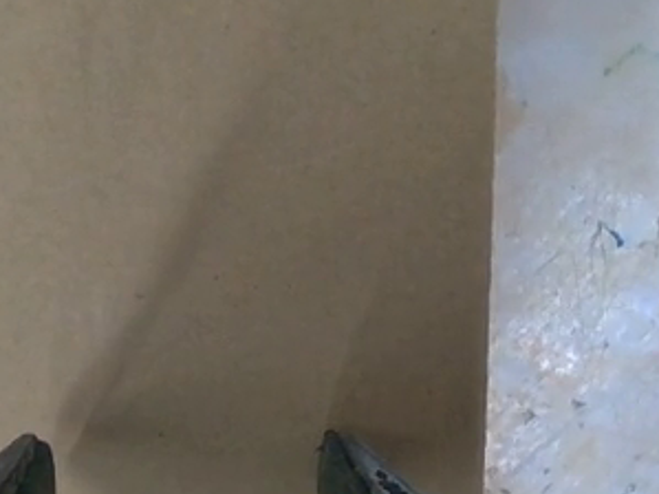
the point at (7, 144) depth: 16 cm
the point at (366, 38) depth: 17 cm
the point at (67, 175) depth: 16 cm
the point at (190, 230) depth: 16 cm
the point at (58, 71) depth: 16 cm
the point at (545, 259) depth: 20 cm
